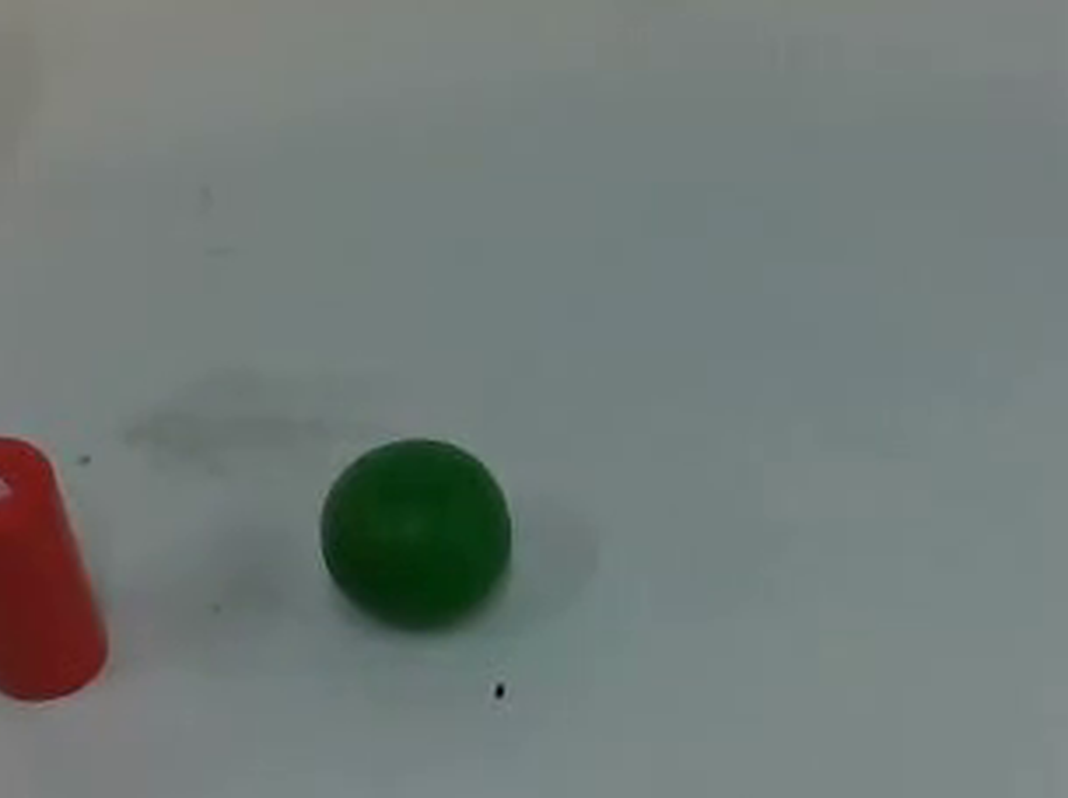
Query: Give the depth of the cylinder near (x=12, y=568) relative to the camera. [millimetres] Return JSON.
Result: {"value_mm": 464}
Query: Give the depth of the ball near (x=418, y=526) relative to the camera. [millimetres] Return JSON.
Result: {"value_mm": 487}
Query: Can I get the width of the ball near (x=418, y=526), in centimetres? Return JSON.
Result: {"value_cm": 4.5}
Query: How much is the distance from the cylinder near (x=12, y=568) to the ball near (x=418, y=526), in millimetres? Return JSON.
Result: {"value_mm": 90}
